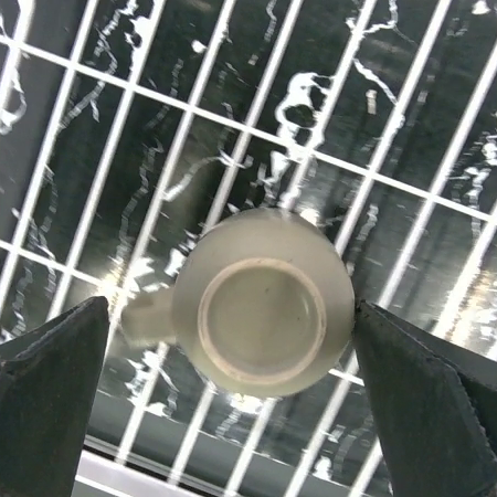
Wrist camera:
The estimated width of the beige mug at pixel (264, 307) is 2.4 in.
The z-distance from the camera to the beige mug at pixel (264, 307) is 5.3 in.
